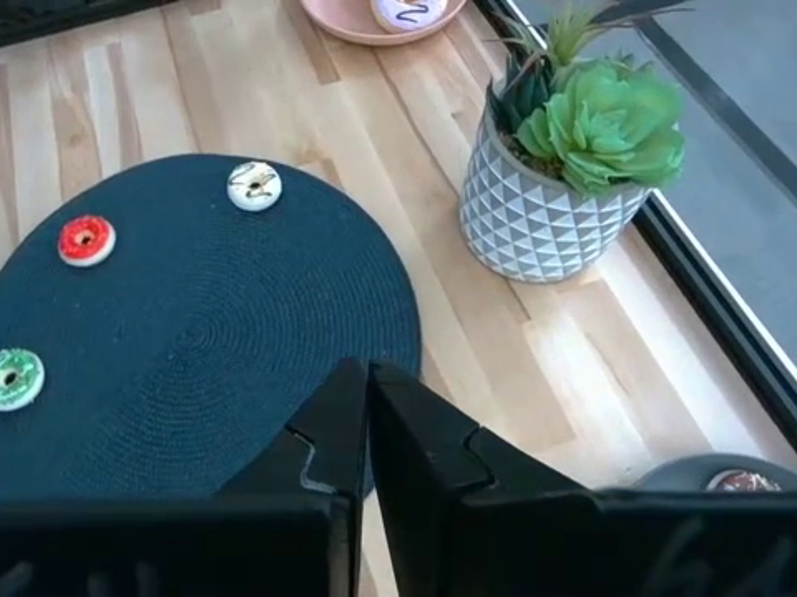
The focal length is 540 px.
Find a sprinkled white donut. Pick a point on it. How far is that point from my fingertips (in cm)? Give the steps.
Where the fingertips would meet: at (374, 387), depth ~ 10.9 cm
Sprinkled white donut: at (253, 184), depth ~ 49.3 cm
Forward = object depth - fingertip depth = 49.3 - 10.9 = 38.4 cm
Right of the fingertips ~ -7.3 cm
Down from the fingertips ~ -12.0 cm
Straight-line distance = sqrt(forward**2 + right**2 + down**2) = sqrt(38.4**2 + (-7.3)**2 + (-12.0)**2) = 40.9 cm
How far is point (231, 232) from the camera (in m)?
0.49
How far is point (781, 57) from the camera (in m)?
1.72
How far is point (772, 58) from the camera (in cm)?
172.2
